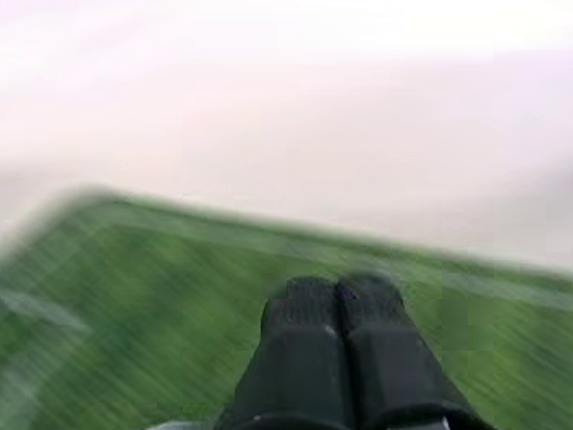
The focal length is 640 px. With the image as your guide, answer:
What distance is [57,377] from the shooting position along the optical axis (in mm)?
162

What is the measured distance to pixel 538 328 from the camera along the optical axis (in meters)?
0.162

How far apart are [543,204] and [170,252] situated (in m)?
0.127

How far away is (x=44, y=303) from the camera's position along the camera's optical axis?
7.53 inches

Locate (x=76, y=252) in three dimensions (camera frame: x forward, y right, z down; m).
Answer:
(0.214, -0.070, 0.013)

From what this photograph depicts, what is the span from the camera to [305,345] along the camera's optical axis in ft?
0.241

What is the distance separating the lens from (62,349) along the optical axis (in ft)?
0.564

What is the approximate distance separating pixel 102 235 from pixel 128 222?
0.011 m

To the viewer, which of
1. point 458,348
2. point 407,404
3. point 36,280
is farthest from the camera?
point 36,280

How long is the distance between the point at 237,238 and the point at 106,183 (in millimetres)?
78

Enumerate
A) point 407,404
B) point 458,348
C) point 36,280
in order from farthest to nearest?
point 36,280, point 458,348, point 407,404

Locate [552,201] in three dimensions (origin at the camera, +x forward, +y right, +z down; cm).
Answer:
(22.0, 9.1, -0.5)

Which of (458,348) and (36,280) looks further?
(36,280)

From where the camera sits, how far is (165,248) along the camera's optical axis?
8.35 inches

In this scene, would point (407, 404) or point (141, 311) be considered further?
point (141, 311)

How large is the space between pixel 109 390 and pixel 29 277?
0.065 m

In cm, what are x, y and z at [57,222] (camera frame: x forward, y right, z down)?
(23.2, -8.3, 0.3)

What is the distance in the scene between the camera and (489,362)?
6.02 inches

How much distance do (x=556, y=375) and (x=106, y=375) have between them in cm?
11.1

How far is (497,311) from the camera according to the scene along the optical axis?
0.169 metres

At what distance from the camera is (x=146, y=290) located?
193mm
